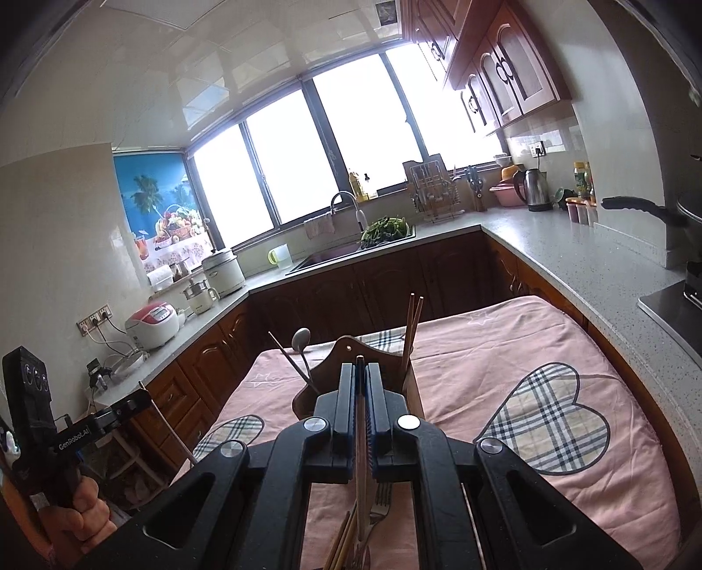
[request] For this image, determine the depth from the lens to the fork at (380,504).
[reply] 10.6 inches.
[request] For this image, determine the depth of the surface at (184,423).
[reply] 37.5 inches.
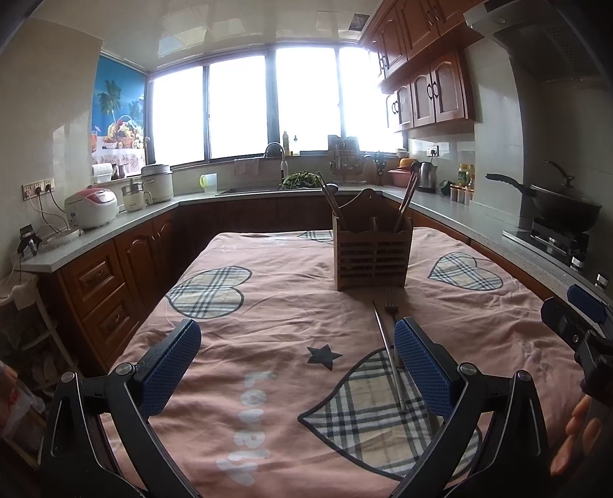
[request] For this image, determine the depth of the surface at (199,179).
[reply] 78.5 inches.
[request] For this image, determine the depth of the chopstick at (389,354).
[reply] 10.6 inches.
